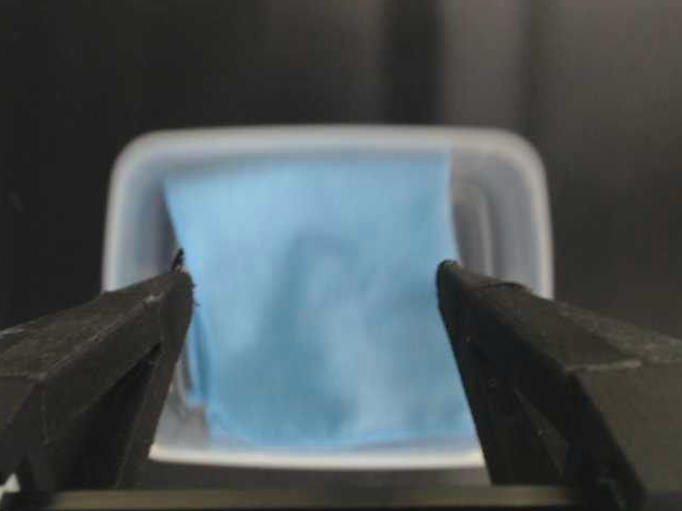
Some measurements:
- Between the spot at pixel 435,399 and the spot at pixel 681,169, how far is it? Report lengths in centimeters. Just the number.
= 19.2
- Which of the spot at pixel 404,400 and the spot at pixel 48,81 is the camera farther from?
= spot at pixel 48,81
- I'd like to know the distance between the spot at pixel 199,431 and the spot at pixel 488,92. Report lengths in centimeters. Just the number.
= 24.6
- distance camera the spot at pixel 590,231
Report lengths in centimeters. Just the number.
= 38.6
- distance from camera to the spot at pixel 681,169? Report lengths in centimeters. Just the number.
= 38.6
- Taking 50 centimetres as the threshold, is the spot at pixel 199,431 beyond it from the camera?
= Nope.
